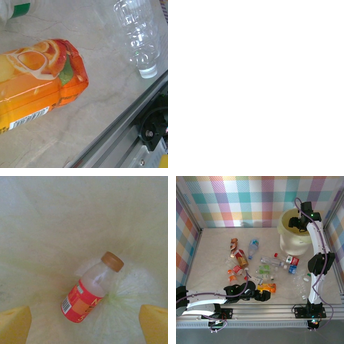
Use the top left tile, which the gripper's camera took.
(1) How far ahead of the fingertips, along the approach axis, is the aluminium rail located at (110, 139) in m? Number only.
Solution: 0.128
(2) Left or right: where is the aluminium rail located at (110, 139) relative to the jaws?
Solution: right
